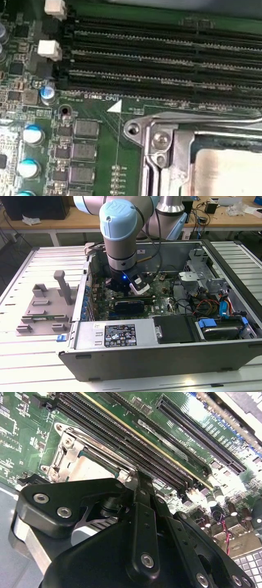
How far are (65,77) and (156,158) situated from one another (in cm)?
5.5

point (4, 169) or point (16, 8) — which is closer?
point (4, 169)

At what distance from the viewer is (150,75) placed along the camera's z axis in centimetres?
18.8

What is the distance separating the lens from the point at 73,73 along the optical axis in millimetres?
184

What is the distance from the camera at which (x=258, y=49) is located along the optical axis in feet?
0.639

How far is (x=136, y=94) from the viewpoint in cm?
18.5

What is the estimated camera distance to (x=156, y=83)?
0.614 ft

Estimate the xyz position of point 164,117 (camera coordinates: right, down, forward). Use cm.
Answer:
(1.6, 0.9, 18.3)

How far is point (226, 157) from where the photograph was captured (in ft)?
0.573

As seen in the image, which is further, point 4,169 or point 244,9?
point 244,9

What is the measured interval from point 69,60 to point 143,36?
38 millimetres

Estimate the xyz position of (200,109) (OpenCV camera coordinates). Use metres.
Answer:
(0.033, 0.006, 0.186)

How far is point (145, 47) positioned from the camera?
0.622 feet

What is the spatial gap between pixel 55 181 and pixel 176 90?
7.1cm

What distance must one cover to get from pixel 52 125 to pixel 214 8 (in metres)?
0.099

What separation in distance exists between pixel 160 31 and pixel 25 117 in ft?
0.251

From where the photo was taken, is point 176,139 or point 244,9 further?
point 244,9

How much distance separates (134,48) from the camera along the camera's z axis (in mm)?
189

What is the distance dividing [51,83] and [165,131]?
0.057 metres

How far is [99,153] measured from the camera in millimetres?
178

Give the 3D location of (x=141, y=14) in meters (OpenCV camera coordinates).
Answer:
(0.005, -0.042, 0.197)
